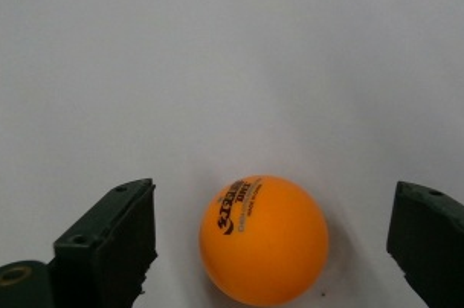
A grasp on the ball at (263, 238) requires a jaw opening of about 39 millimetres.
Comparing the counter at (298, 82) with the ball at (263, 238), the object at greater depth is the counter.
